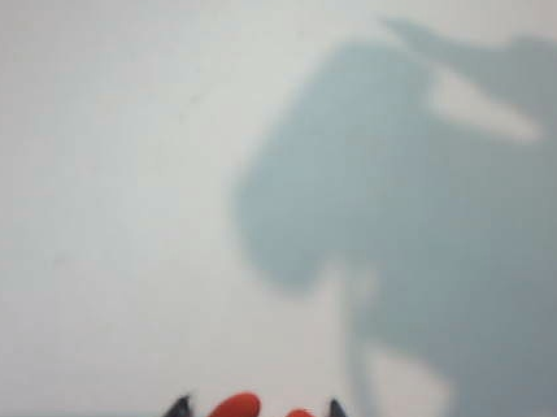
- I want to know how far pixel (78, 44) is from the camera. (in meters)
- Approx. 0.183 meters.
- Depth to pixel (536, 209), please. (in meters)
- Approx. 0.168 meters.
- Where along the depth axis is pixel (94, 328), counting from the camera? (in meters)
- Approx. 0.146 meters.
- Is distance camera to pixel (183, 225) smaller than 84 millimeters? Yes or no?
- No.
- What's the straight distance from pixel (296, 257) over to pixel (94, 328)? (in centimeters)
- Approx. 5.2 centimeters.
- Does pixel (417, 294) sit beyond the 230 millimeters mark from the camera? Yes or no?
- No.
